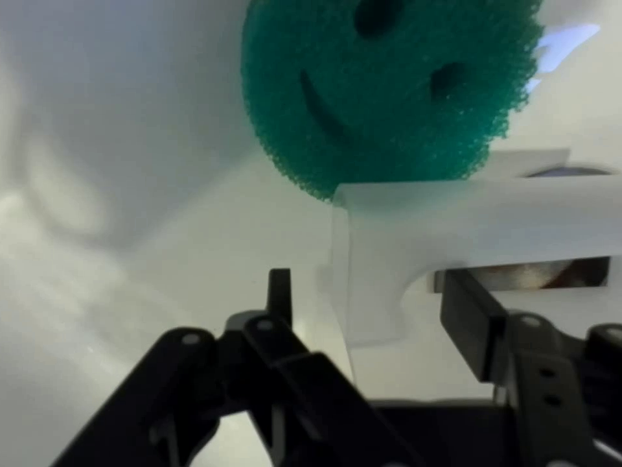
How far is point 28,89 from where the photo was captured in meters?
0.172

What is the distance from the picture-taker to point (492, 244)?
0.518 feet

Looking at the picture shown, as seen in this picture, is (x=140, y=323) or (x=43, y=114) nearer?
(x=43, y=114)

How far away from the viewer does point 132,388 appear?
0.315 ft

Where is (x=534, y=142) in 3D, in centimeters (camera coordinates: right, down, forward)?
(9.6, -3.9, 21.2)

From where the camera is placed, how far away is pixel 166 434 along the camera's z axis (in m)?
0.091

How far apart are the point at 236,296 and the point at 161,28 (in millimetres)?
125

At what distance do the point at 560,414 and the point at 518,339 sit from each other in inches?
1.32

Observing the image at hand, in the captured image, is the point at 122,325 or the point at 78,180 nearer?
the point at 78,180

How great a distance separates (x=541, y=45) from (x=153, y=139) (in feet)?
0.513

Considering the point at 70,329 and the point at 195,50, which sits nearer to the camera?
the point at 195,50

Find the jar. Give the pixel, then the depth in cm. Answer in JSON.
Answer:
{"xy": [541, 220], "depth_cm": 16.0}

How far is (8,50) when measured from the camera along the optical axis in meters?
0.164

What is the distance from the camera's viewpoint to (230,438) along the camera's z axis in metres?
0.283

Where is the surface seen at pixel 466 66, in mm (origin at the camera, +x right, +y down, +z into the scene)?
(50, -54, 157)

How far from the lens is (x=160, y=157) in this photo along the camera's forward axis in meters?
0.192

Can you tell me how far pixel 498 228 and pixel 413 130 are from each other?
4.3 cm

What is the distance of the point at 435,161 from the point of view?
0.563ft
